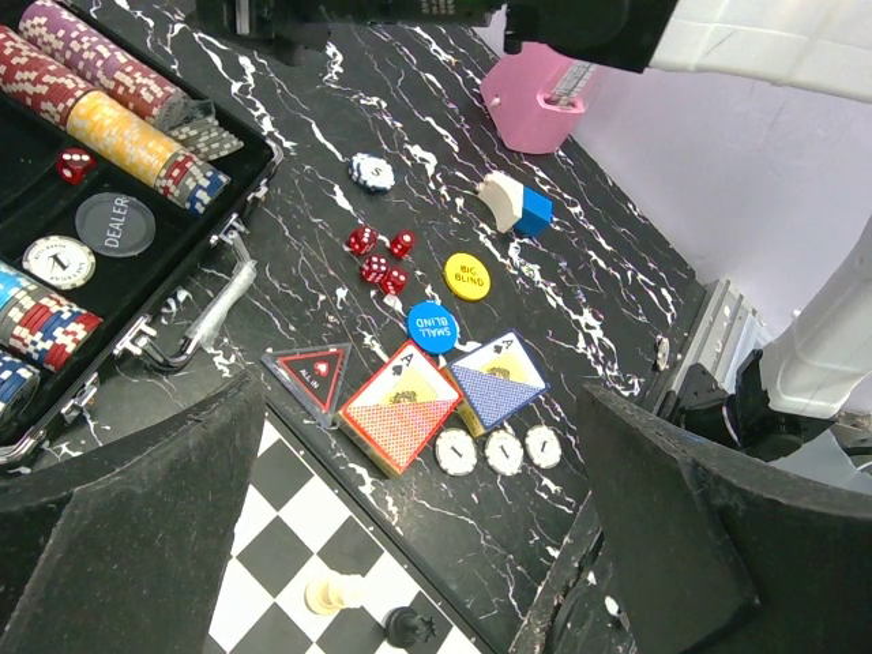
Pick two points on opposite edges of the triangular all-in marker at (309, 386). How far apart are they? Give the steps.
Physical size ≈ 5.1 cm
Endpoints: (306, 349), (313, 415)
Apparent size = √((313 − 306)² + (415 − 349)²) = 66 px
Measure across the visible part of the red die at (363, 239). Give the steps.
Physical size ≈ 2.9 cm
Endpoints: (351, 252), (374, 228)
Apparent size = √((374 − 351)² + (252 − 228)²) = 33 px
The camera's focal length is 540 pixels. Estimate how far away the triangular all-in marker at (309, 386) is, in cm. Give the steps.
Depth = focal length × physical size / apparent size = 540 × 5.1 / 66 = 41.7 cm
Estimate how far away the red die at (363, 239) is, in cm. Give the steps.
Depth = focal length × physical size / apparent size = 540 × 2.9 / 33 = 47.5 cm
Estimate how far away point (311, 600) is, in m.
0.323
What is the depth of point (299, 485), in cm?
35.4
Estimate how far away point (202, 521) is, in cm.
11.0
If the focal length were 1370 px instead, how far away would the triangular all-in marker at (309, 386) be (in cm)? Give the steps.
Depth = focal length × physical size / apparent size = 1370 × 5.1 / 66 = 105.9 cm
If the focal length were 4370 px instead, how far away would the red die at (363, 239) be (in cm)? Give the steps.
Depth = focal length × physical size / apparent size = 4370 × 2.9 / 33 = 384.0 cm
